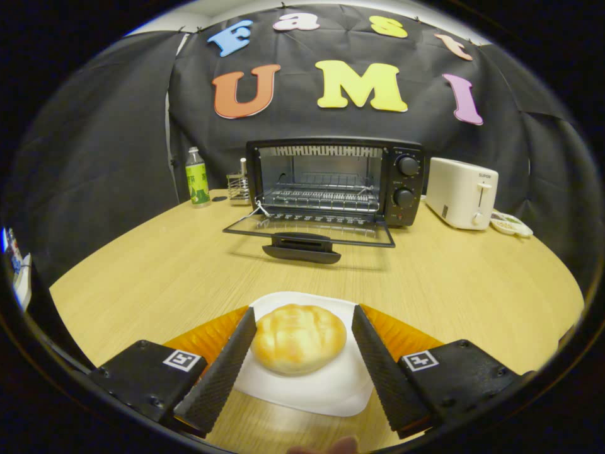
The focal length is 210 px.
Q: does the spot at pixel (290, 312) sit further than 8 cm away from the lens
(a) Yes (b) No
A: a
